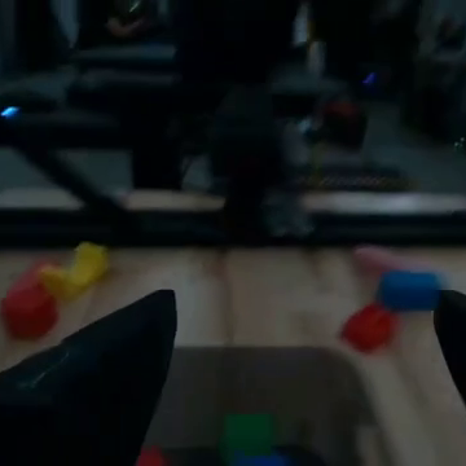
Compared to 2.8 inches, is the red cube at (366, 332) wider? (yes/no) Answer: no
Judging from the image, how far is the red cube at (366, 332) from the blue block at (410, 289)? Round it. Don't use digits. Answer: three inches
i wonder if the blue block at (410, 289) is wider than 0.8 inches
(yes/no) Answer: yes
